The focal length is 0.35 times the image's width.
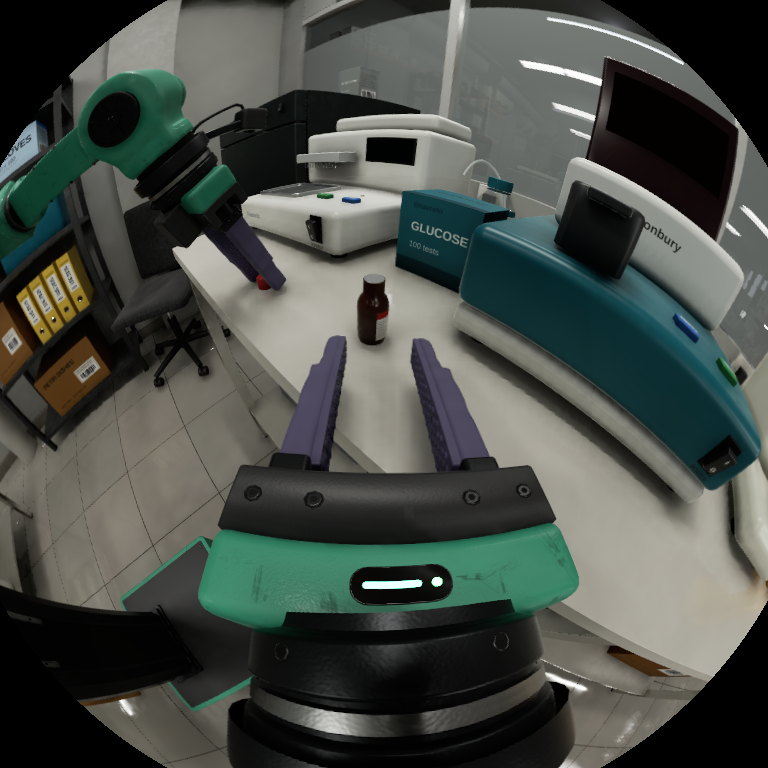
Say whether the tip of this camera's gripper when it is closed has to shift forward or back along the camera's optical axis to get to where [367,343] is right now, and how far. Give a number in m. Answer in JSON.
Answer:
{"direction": "forward", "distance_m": 0.046}

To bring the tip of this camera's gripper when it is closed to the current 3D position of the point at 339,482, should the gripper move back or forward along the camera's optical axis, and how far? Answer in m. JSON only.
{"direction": "back", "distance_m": 0.107}

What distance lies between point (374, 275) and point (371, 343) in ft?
0.18

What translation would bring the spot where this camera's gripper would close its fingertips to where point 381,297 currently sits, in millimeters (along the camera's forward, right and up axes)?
(19, 1, 40)

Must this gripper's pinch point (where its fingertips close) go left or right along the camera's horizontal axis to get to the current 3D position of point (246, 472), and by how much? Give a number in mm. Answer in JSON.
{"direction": "left", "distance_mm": 32}

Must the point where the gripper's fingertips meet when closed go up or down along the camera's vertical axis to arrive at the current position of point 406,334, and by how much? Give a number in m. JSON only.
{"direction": "up", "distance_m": 0.021}

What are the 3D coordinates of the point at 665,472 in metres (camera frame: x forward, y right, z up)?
(0.120, 0.231, -0.073)

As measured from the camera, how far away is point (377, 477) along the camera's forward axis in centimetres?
6.2

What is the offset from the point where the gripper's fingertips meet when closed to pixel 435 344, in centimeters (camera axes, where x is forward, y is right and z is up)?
(5.4, 4.7, 1.1)

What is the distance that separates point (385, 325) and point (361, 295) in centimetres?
3.1

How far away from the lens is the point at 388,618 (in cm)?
2.8

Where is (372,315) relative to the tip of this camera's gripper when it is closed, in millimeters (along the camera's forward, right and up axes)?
(24, -5, 28)

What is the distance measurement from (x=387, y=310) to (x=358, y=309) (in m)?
0.02

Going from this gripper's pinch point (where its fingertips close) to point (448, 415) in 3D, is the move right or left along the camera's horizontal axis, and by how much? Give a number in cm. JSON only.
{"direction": "right", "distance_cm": 2.8}

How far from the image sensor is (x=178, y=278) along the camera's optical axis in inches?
37.41

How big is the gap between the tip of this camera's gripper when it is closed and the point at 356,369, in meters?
0.04

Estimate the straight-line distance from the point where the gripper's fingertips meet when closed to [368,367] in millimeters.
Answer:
34

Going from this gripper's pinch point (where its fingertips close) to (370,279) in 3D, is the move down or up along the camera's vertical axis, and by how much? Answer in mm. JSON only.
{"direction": "up", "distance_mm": 52}

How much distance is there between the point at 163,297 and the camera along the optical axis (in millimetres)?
843

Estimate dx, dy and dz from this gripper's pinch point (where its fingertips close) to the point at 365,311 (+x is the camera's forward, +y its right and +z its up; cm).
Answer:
(2.2, -1.0, 3.1)
